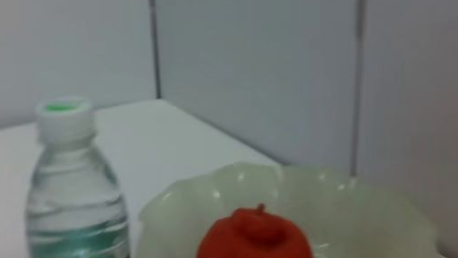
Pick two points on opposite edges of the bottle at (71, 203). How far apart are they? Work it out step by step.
True size: about 5.6 cm
Opposite edges: (26, 206), (124, 201)
Apparent size = sqrt((124 - 26)^2 + (206 - 201)^2) = 98 px
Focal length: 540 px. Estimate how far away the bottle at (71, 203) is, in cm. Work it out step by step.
Depth = focal length * true size / apparent size = 540 * 5.6 / 98 = 30.9 cm
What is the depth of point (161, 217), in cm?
43.7
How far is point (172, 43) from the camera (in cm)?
81.1
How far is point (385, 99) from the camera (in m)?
0.494
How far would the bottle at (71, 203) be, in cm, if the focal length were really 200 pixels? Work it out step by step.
Depth = focal length * true size / apparent size = 200 * 5.6 / 98 = 11.4 cm
